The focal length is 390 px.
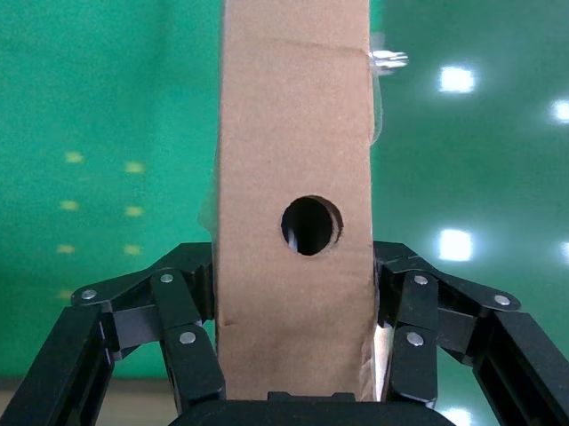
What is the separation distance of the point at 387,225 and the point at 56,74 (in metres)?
0.485

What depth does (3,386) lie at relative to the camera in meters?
0.404

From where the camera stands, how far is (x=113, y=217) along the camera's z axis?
0.461 meters

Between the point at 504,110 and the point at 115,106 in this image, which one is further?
the point at 504,110

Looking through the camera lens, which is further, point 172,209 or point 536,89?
point 536,89

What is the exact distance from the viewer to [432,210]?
1.998 feet

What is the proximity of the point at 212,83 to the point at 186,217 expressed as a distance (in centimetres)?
18.6

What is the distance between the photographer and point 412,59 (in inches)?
24.99

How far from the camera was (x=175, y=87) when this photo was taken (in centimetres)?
50.5

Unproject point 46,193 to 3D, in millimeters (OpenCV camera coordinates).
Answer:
(-280, -22, 443)

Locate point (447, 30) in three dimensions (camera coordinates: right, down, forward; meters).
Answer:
(0.276, -0.310, 0.668)

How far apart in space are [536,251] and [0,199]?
786mm

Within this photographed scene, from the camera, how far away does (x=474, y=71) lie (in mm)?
670

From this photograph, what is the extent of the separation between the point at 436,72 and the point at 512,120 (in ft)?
0.536

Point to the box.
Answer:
[293,177]

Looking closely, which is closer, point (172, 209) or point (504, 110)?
point (172, 209)

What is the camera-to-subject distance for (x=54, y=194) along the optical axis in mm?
445

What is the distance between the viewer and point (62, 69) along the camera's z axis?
18.30 inches
